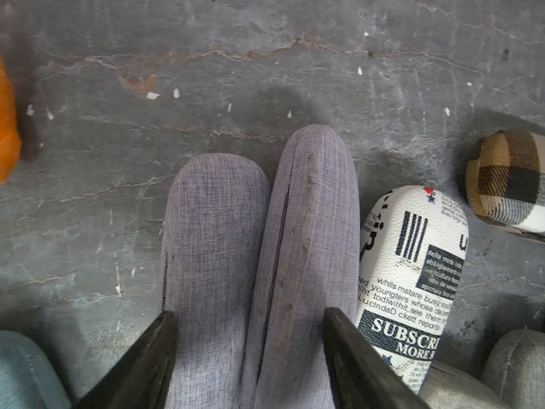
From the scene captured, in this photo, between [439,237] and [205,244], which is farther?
[439,237]

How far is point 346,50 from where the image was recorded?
6.39 inches

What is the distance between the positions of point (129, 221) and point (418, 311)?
0.573 feet

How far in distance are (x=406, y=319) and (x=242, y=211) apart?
10.9 centimetres

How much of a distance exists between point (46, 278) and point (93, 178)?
6.2 cm

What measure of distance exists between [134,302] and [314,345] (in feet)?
0.37

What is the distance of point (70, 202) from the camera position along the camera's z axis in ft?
0.42

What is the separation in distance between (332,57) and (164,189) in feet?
0.46

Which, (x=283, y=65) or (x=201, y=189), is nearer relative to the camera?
(x=201, y=189)

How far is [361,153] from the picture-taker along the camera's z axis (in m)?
0.17

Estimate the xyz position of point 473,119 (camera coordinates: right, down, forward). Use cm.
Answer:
(14.8, -5.9, 18.7)

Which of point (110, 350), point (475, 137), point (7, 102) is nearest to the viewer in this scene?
point (7, 102)

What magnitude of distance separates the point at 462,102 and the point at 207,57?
186 mm

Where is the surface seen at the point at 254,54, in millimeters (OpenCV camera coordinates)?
(-12, -91, 148)

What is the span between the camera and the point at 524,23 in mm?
193

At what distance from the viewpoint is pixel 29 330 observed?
12.6cm

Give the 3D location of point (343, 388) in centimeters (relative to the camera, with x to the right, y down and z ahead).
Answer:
(2.3, 5.7, 8.3)

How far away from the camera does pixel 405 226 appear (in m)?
0.14

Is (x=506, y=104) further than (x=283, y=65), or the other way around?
(x=506, y=104)

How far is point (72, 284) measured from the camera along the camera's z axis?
131mm

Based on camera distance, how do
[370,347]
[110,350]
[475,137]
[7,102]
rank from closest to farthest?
1. [370,347]
2. [7,102]
3. [110,350]
4. [475,137]

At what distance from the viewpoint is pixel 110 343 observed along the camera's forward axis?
13.7 centimetres

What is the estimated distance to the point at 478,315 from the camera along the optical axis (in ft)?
0.64
